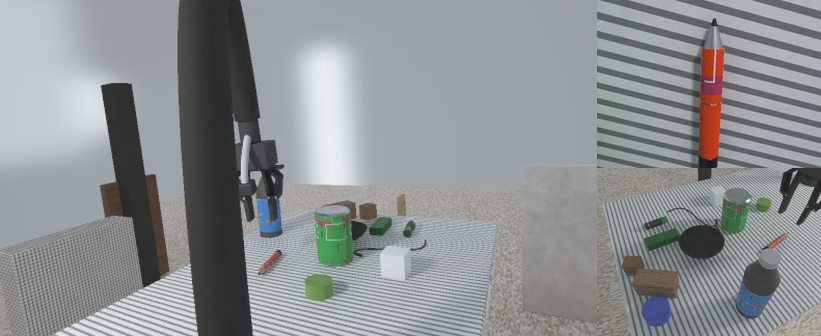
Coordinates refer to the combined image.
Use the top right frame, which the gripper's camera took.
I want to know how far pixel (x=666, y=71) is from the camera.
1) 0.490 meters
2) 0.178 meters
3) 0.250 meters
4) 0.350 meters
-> 2
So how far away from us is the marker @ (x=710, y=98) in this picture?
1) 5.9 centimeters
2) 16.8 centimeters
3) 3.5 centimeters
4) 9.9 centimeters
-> 2
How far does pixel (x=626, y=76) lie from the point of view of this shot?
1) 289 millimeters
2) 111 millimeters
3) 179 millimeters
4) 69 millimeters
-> 3
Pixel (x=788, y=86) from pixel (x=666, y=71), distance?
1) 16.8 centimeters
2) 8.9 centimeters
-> 2
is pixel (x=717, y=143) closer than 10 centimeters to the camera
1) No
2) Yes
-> 1
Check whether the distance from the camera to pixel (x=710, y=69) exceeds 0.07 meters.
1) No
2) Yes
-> 2
